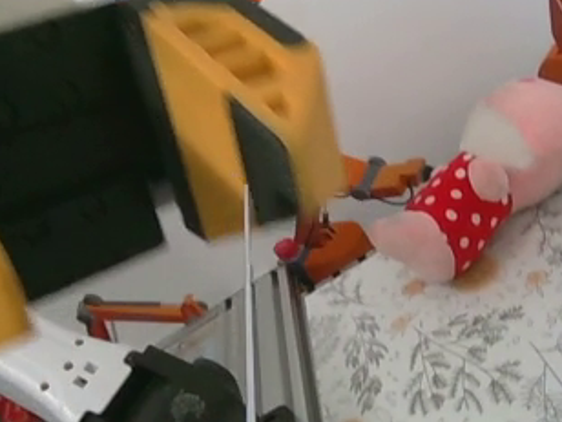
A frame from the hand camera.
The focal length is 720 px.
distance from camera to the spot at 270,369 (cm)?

62.5 centimeters

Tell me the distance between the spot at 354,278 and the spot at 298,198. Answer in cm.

53.2 centimeters

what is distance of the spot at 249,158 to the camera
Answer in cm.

14.4 centimeters

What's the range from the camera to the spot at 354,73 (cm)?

67.3 centimeters

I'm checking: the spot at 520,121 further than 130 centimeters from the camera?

no

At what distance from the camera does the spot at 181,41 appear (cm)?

15.8 centimeters

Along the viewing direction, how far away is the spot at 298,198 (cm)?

13.3 centimeters

